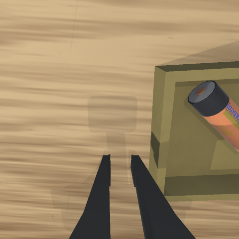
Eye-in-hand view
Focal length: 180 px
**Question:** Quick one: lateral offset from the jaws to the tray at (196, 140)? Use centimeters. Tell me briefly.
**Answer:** 6.6 cm right to line up with the tray.

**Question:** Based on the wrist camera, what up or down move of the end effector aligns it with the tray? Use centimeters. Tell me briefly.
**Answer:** Roughly 0.8 cm up.

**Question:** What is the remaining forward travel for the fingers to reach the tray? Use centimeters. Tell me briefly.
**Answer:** Roughly 1.9 cm ahead of the tips.

